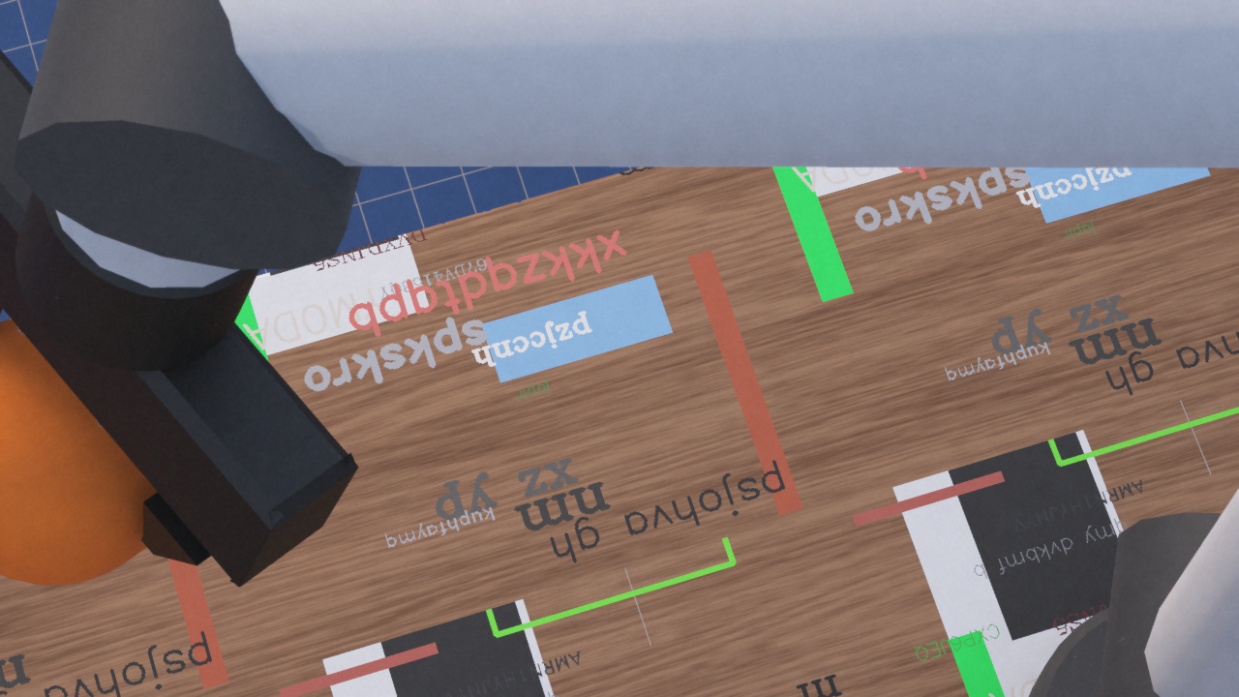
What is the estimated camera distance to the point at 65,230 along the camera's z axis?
0.720m

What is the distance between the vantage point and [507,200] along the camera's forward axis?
6.119ft

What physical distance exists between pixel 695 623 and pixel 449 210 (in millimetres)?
892

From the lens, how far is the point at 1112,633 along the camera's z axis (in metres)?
0.887

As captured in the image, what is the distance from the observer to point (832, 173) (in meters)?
1.060

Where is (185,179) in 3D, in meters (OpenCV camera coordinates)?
(-0.095, -0.037, 0.651)

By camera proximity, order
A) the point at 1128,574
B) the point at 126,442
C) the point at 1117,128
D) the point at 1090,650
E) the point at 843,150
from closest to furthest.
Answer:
the point at 1117,128, the point at 843,150, the point at 126,442, the point at 1128,574, the point at 1090,650

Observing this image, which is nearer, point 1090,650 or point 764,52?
point 764,52

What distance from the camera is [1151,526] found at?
88.4cm

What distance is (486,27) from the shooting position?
596 millimetres

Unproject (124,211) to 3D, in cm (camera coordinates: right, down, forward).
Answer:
(-11.3, -3.1, 67.5)

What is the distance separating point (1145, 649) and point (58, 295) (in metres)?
0.335

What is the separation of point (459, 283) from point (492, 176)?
834 millimetres

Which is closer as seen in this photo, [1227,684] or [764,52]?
[764,52]

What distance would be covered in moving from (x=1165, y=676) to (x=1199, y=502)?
18.5 centimetres

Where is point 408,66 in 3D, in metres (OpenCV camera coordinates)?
(-0.043, -0.058, 0.610)

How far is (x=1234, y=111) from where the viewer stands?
0.513 meters

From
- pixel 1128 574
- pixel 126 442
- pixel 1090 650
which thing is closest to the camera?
pixel 126 442

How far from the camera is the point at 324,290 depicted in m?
1.040

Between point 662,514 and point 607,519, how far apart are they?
19 mm

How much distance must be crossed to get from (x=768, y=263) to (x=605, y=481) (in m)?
0.100

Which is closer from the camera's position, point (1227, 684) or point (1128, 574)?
point (1227, 684)

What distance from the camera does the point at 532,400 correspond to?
3.368 ft
